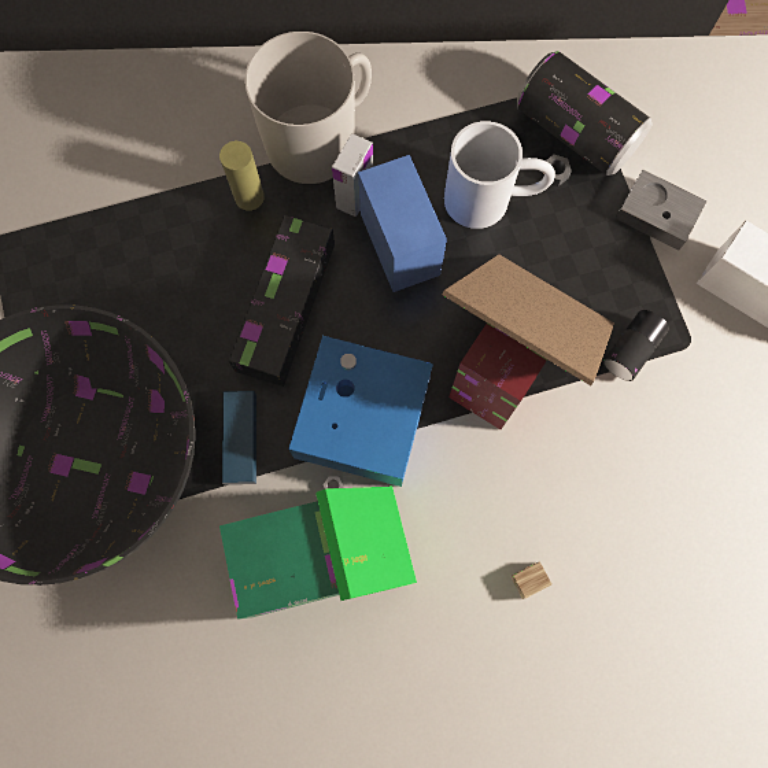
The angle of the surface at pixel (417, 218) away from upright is 90 deg.
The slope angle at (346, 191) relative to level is 90 deg.
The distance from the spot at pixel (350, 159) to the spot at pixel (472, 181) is 0.113 m.
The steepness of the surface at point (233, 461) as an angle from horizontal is 0 deg.
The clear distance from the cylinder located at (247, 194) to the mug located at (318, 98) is 0.021 m.
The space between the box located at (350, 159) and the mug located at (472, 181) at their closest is 0.073 m.
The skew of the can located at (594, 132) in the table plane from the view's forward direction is 49 deg.
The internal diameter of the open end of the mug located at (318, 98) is 0.095 m.
